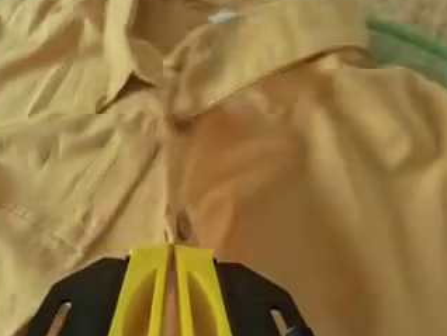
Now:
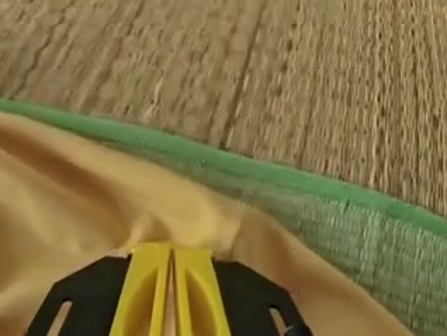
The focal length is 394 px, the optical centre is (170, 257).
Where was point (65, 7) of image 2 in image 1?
out of view
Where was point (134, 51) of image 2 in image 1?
out of view
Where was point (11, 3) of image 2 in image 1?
out of view
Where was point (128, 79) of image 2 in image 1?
out of view
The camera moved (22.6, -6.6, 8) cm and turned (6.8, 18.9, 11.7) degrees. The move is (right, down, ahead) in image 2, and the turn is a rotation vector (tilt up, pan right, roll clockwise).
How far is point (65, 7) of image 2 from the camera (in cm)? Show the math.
Same point in image 1: out of view, so can't triangulate
Depth by eye ≈ 29.4 cm
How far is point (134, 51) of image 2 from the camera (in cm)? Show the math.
Same point in image 1: out of view, so can't triangulate
Depth by eye ≈ 27.6 cm
